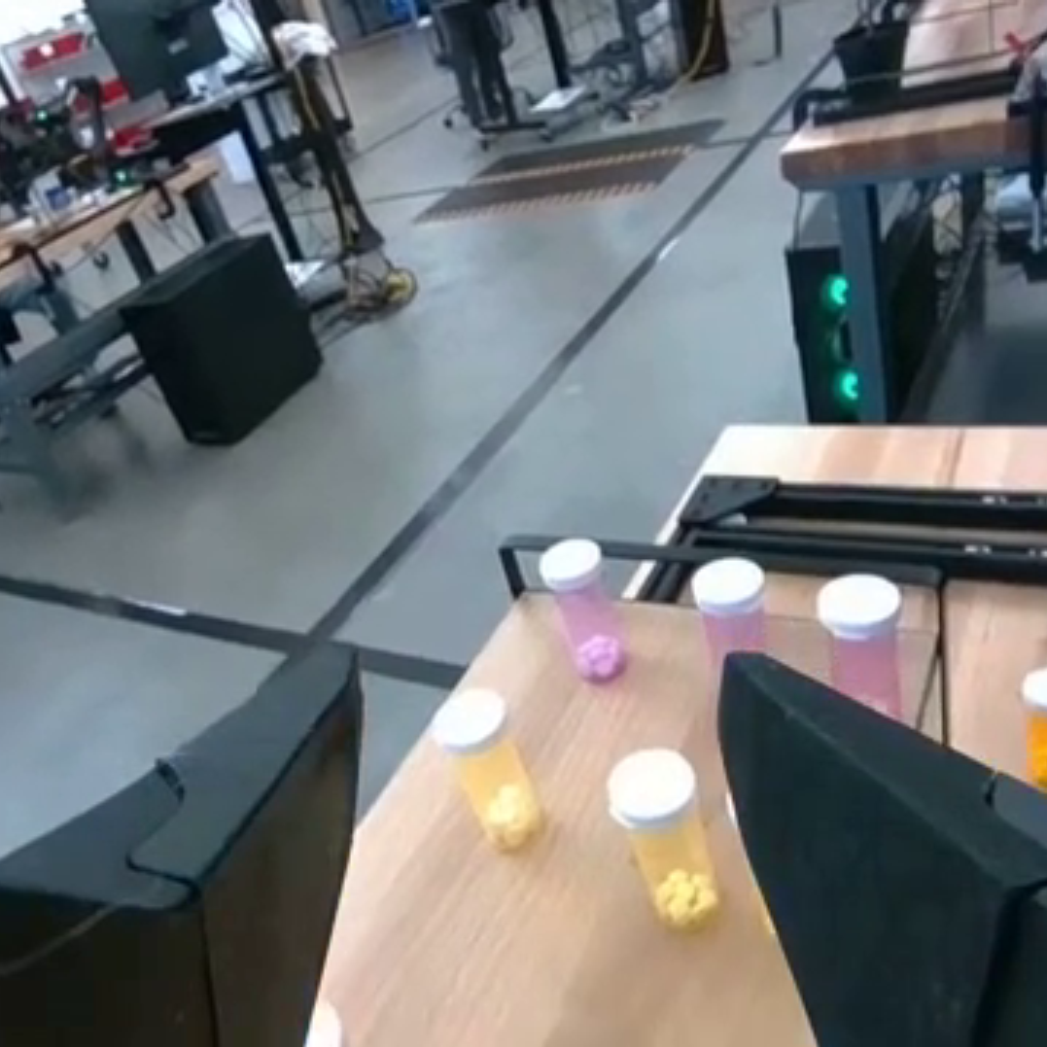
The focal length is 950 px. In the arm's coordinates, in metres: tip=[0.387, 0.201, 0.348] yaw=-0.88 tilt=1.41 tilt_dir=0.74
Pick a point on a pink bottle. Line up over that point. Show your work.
Pink bottle: pixel (858, 599)
Where the gripper would land: below the image
Error right in the image ≈ 0.082 m
Error up in the image ≈ 0.186 m
Image right, in the arm's axes = (cos(yaw), sin(yaw)) = (cos(-0.88), sin(-0.88)) = (0.637, -0.771)
Image up, in the arm's axes = (-sin(yaw), cos(yaw)) = (0.771, 0.637)
Move = error right * image right + error up * image up = 0.082 * (0.637, -0.771) + 0.186 * (0.771, 0.637) = (0.196, 0.055) m
Goal = tip + move = (0.387, 0.201) + (0.196, 0.055) = (0.583, 0.256) m
Distance to move = sqrt(0.196^2 + 0.055^2) = 0.204 m
Lined up already (within 0.02 m)? 0.204 >= 0.02, so no
